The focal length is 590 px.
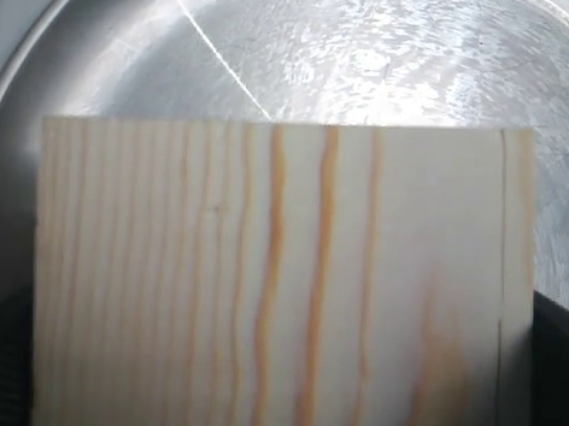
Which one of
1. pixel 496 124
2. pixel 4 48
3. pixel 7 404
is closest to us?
pixel 7 404

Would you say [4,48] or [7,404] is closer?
[7,404]

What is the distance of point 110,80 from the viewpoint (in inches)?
6.84

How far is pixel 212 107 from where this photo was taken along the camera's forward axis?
18.2 cm

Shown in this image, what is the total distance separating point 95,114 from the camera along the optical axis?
0.17 m

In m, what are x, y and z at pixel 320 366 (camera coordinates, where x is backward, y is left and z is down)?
(-0.087, -0.005, 0.022)

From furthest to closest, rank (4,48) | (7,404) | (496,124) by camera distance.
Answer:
1. (496,124)
2. (4,48)
3. (7,404)

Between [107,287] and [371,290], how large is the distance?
0.04 m

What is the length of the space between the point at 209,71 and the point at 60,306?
113 mm

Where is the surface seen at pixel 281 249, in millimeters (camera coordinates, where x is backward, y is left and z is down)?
(-88, 0, 5)

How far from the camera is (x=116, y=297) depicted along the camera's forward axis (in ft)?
0.28

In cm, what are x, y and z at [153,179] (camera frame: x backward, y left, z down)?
(-8.8, 1.9, -0.5)

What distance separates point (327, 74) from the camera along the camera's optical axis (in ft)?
0.62

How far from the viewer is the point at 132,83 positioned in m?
0.18

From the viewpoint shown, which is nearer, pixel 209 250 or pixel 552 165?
pixel 209 250

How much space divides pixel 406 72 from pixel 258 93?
0.163ft

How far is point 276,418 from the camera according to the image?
0.09m

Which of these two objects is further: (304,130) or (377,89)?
(377,89)

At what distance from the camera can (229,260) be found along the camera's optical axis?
0.09 m

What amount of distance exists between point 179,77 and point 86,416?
11.8 cm

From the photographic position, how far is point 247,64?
0.607ft

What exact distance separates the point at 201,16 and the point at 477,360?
13.7 cm
